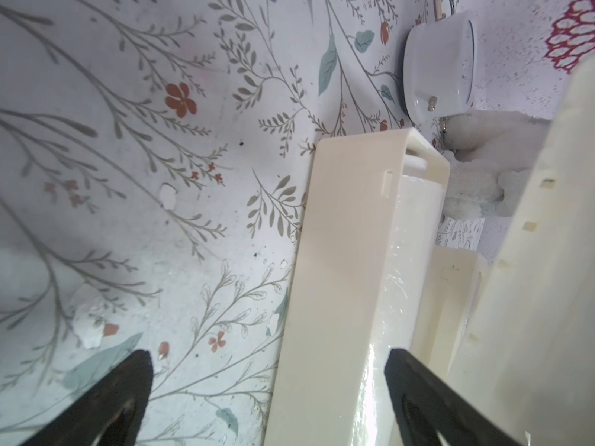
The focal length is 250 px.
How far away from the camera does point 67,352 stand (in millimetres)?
95

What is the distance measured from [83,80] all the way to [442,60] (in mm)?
267

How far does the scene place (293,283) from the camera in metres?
0.194

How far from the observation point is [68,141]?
84 mm

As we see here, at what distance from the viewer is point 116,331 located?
10.6cm

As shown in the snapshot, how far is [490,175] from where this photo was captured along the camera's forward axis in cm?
32.6

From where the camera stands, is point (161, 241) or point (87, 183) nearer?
point (87, 183)

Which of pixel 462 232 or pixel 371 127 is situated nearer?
pixel 371 127

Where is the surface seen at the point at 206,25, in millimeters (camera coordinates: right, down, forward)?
(-43, -88, 113)

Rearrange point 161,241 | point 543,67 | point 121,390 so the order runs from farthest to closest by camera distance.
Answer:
1. point 543,67
2. point 161,241
3. point 121,390

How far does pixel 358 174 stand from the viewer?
163mm

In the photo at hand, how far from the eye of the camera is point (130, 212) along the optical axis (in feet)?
0.336

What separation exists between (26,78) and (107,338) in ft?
0.321

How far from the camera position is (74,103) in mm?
84

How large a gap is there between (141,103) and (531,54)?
0.588m

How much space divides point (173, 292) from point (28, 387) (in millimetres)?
60

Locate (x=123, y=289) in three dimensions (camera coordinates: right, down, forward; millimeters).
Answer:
(-78, 28, 105)

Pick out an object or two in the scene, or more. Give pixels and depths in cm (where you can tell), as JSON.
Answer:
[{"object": "roll", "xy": [415, 231]}, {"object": "box", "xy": [338, 270], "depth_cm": 16.9}]
